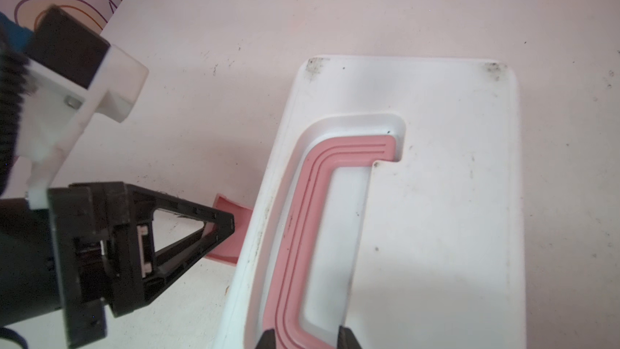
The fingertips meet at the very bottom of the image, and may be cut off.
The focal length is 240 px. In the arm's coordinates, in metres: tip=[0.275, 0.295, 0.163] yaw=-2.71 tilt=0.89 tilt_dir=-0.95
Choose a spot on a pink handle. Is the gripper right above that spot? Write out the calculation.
Pink handle: pixel (309, 196)
Going straight down, the gripper lands at: (316, 333)
Gap right in the image ≈ -0.002 m
Gap up in the image ≈ 0.072 m
Image right, in the arm's axes = (cos(yaw), sin(yaw)) = (cos(-2.71), sin(-2.71)) = (-0.908, -0.418)
Image up, in the arm's axes = (-sin(yaw), cos(yaw)) = (0.418, -0.908)
Move = gap right * image right + gap up * image up = -0.002 * (-0.908, -0.418) + 0.072 * (0.418, -0.908) = (0.032, -0.065) m
Target = tip + move = (0.275, 0.295) + (0.032, -0.065) = (0.307, 0.230) m
Distance to move = sqrt(0.032^2 + (-0.065)^2) = 0.072 m
Lined up (within 0.02 m)? 0.072 >= 0.02, so no
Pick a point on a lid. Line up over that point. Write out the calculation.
Lid: pixel (440, 212)
Going straight down, the gripper lands at: (316, 333)
Gap right in the image ≈ 0.068 m
Gap up in the image ≈ 0.055 m
Image right, in the arm's axes = (cos(yaw), sin(yaw)) = (cos(-2.71), sin(-2.71)) = (-0.908, -0.418)
Image up, in the arm's axes = (-sin(yaw), cos(yaw)) = (0.418, -0.908)
Move = gap right * image right + gap up * image up = 0.068 * (-0.908, -0.418) + 0.055 * (0.418, -0.908) = (-0.039, -0.078) m
Target = tip + move = (0.275, 0.295) + (-0.039, -0.078) = (0.236, 0.217) m
Distance to move = sqrt((-0.039)^2 + (-0.078)^2) = 0.087 m
Lined up before the move (within 0.02 m)? 0.087 >= 0.02, so no
